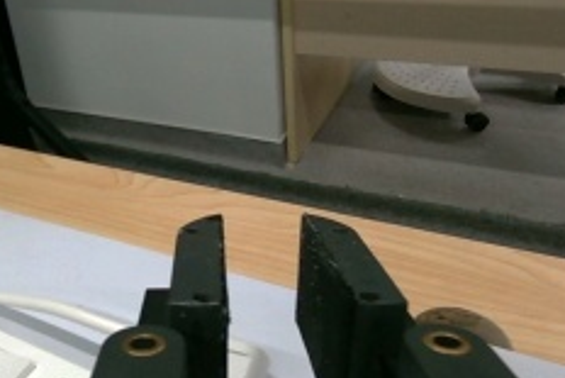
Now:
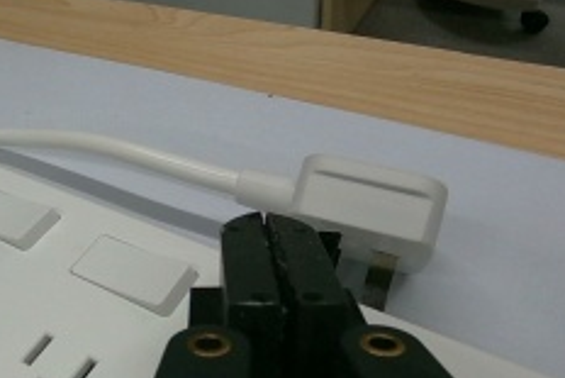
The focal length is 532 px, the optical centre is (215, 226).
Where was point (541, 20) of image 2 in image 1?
[482, 121]
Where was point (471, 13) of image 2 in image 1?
[421, 114]
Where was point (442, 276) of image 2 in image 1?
out of view
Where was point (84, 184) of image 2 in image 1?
[55, 332]
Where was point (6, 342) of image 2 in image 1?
out of view
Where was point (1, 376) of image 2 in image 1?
out of view
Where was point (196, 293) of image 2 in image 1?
on the gripper
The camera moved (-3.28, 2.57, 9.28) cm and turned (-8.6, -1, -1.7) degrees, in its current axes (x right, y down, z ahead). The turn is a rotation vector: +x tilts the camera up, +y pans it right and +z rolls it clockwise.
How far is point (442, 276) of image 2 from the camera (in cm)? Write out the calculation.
Same point in image 1: out of view, so can't triangulate
Estimated depth ≈ 14.7 cm
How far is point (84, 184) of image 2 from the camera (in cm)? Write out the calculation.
Same point in image 1: (55, 332)
Lens distortion: small
Without the rotation = (55, 332) rotated by (8.6, 1, 1.7) degrees = (66, 246)
Shift in y = 246 - 184 = 62 px
Pixels from centre = 246 - 226 = 20 px
Depth = (focal length × move down - pixels from centre × move ahead) / shift = (532 × 2.57 - 20 × 9.28) / 62 = (1367.24 - 185.6) / 62 = 1181.64 / 62 = 19.1 cm
